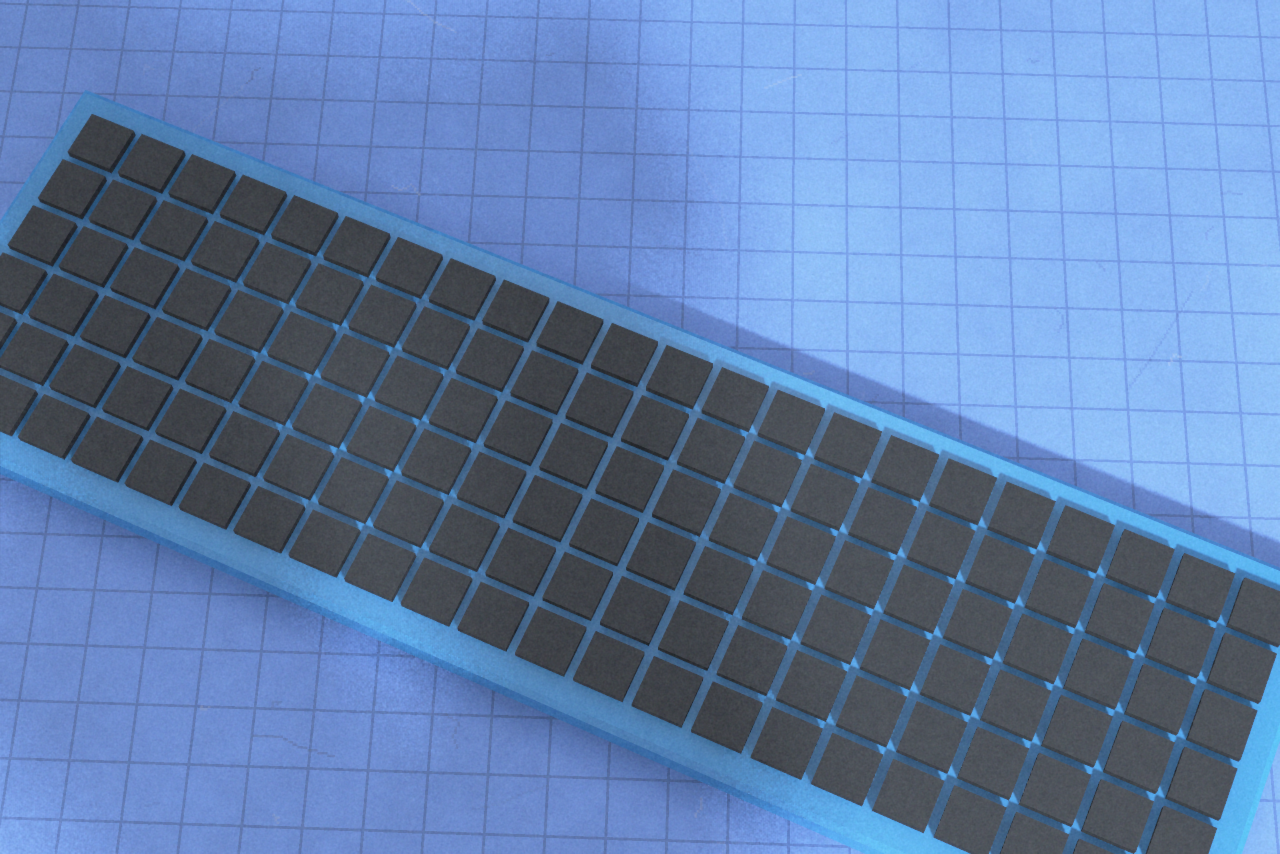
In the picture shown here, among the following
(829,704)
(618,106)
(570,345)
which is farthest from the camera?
(618,106)

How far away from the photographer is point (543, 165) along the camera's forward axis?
2.323 ft

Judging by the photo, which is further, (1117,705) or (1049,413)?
(1049,413)

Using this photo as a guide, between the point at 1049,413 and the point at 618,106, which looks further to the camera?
the point at 618,106

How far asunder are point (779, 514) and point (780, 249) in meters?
0.100

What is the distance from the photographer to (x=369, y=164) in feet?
2.325

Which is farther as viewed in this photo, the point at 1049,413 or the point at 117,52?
the point at 117,52

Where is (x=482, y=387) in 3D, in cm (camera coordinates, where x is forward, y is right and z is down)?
(66.0, -5.0, -1.2)

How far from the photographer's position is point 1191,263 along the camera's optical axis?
69.2 cm

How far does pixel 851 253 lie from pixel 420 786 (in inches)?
8.82

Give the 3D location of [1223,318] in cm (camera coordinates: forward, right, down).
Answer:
(68.4, 19.0, -3.5)

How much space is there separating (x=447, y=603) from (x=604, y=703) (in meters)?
0.056

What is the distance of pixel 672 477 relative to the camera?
25.36 inches

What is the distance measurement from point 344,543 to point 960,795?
19.8 cm

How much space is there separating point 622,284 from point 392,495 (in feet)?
0.356

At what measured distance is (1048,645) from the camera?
24.49 inches

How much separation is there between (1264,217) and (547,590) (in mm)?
273

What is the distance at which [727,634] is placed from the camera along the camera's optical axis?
2.057 feet

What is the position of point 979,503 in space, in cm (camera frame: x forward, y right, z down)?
(64.0, 10.4, 2.3)

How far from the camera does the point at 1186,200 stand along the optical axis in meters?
0.701

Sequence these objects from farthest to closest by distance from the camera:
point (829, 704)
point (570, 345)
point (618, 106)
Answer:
1. point (618, 106)
2. point (570, 345)
3. point (829, 704)

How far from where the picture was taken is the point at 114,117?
70.0 centimetres

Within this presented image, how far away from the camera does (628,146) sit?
71.1 centimetres
